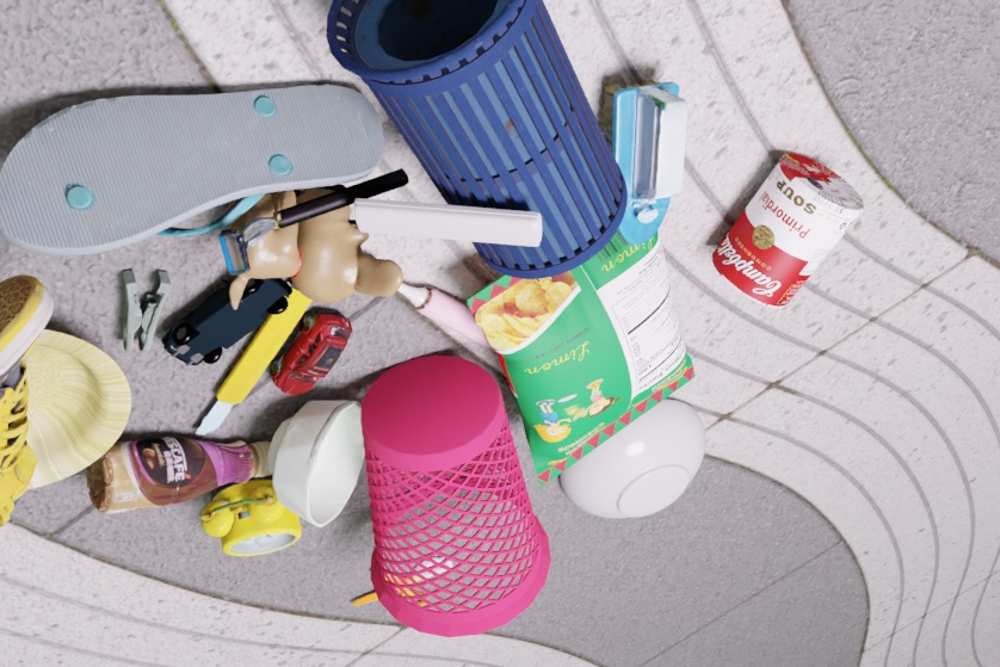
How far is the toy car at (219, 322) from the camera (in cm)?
87.7
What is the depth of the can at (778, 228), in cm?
101.0
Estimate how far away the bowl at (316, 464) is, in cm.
99.6
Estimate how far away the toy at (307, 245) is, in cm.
82.2
